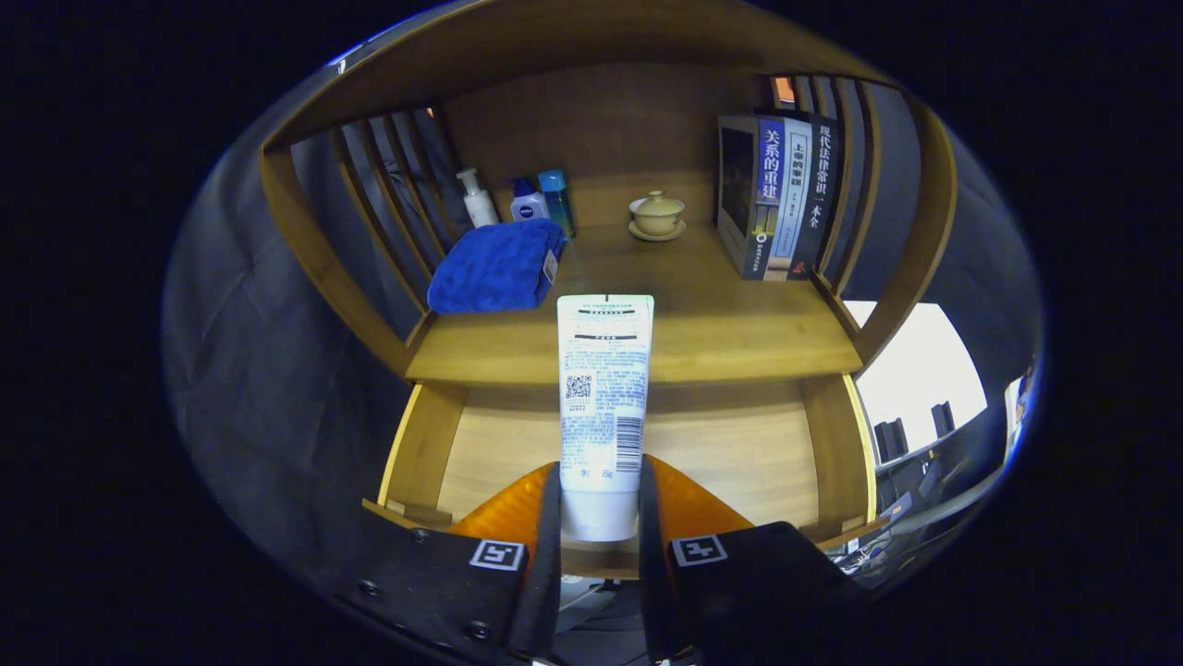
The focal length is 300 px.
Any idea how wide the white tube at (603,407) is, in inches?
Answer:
1.3 inches
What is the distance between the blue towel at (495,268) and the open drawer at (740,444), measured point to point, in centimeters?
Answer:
39.3 centimeters
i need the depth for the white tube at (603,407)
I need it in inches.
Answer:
4.7 inches
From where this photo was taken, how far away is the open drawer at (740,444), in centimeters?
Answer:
32.4 centimeters
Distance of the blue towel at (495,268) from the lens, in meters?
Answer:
0.354 meters
